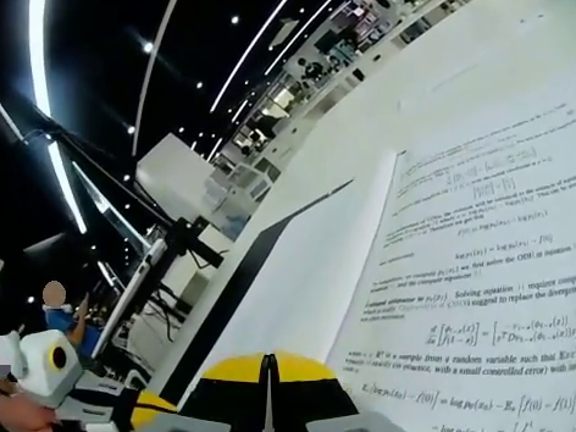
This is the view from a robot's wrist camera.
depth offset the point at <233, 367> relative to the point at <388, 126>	-217 mm
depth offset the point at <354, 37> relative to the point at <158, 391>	2984 mm
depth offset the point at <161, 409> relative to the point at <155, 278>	-288 mm
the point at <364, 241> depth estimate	165 mm
